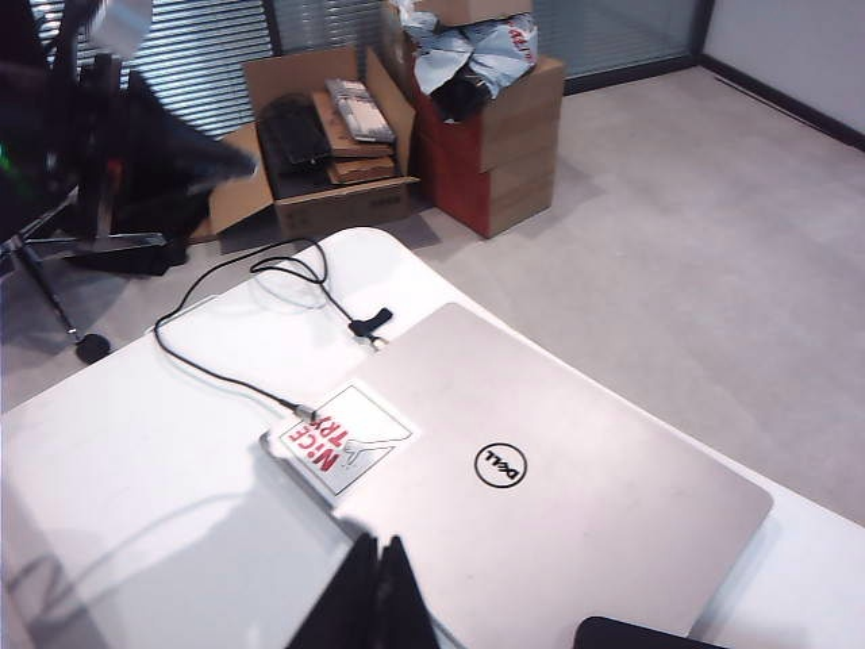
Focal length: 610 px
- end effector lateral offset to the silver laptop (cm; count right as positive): +8
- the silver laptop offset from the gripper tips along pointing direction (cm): 25
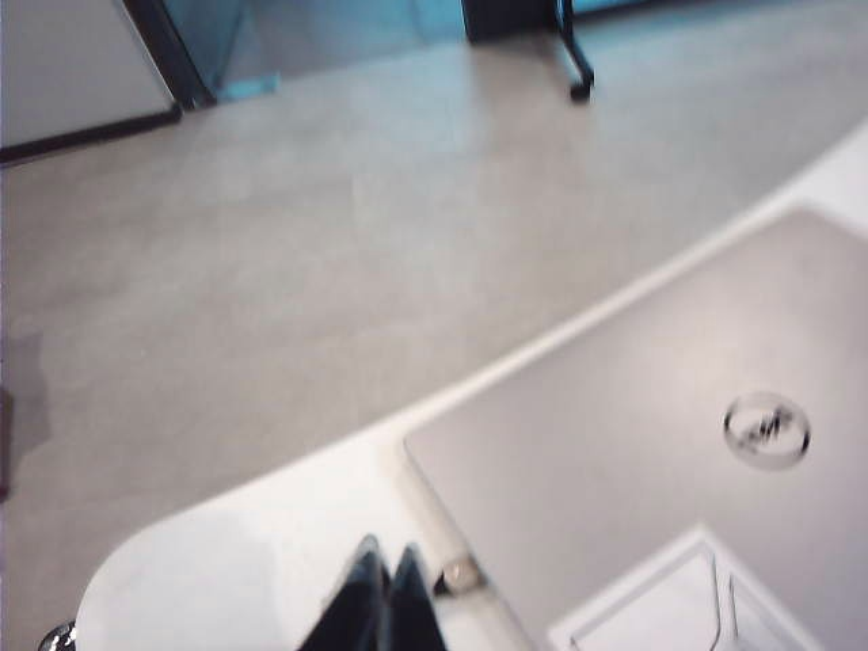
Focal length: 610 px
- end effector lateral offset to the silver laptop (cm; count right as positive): +15
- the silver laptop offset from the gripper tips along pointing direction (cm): 21
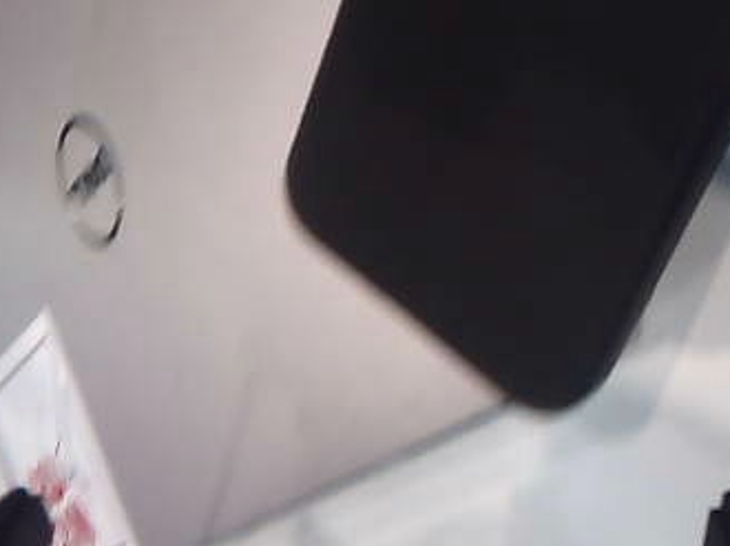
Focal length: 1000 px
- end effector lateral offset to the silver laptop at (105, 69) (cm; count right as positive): -10
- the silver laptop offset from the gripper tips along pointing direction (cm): 20
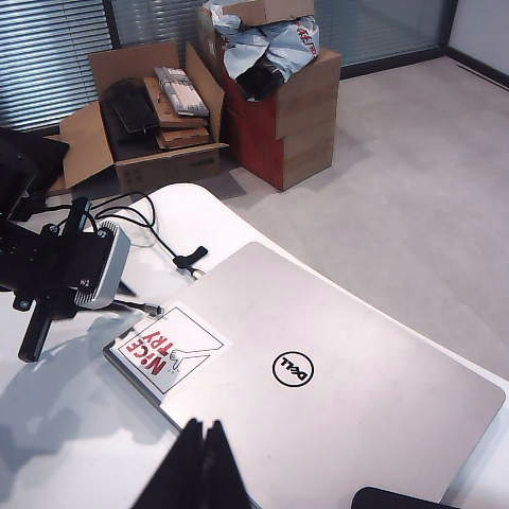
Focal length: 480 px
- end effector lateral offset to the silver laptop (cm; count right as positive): +8
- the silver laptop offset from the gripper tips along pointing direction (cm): 24
